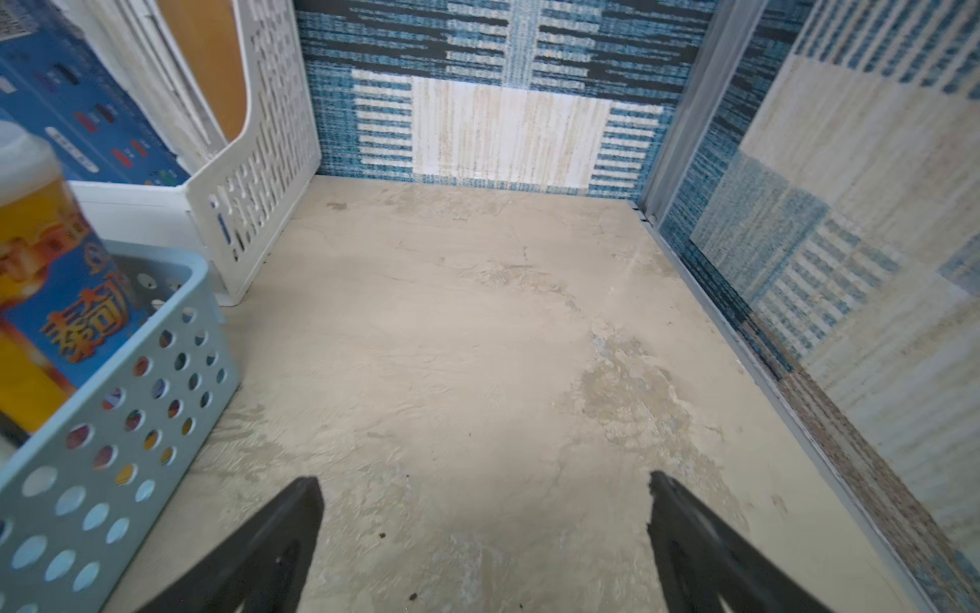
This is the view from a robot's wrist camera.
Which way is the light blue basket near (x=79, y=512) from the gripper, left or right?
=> left
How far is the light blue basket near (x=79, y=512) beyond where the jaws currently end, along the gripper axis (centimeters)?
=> ~2.0 centimeters
